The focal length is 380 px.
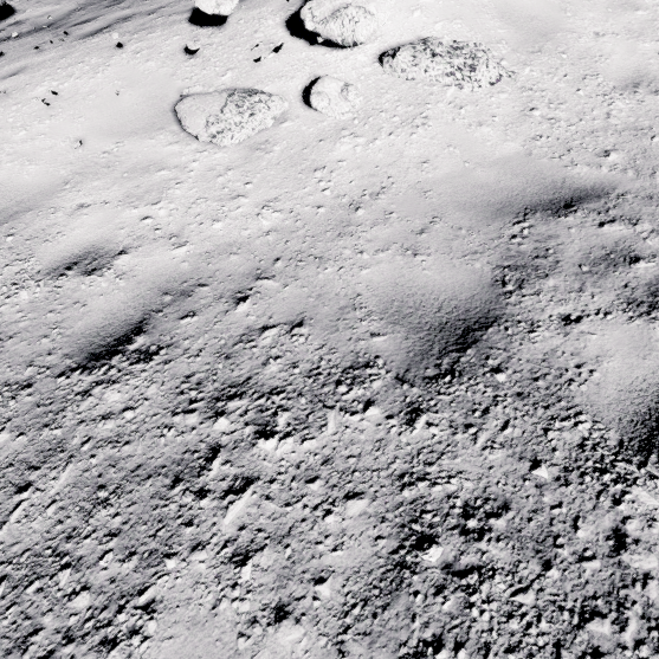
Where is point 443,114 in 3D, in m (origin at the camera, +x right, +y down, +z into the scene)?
(1.14, -2.14, 3.69)

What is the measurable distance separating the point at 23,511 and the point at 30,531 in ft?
0.42

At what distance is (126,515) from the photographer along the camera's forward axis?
5.96 feet

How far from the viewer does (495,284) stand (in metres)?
2.48

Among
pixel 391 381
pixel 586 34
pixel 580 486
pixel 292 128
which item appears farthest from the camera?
pixel 586 34

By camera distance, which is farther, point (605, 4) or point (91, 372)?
point (605, 4)

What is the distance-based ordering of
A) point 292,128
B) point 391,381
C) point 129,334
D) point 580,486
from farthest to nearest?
point 292,128 > point 129,334 > point 391,381 > point 580,486

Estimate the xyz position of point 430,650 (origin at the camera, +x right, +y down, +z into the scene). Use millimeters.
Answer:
(364, 1151, 1363)

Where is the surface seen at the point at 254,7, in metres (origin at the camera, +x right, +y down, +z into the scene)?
(-0.98, -4.28, 5.02)

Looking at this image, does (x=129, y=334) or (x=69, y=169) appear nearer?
(x=129, y=334)

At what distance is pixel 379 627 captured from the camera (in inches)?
56.0

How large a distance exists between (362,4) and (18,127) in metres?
4.15

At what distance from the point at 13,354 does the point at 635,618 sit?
361 cm

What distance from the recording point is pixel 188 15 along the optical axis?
5.38 m

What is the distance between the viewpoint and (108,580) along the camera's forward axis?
165 cm

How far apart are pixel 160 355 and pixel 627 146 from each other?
4.40 m

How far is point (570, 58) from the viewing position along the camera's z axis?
403 cm

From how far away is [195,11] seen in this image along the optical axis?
17.9 feet

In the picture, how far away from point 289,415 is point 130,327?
55.1 inches

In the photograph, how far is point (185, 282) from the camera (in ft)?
9.55

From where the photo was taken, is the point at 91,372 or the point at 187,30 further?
the point at 187,30

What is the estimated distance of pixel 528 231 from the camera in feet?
9.16

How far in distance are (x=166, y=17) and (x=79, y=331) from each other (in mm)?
5435
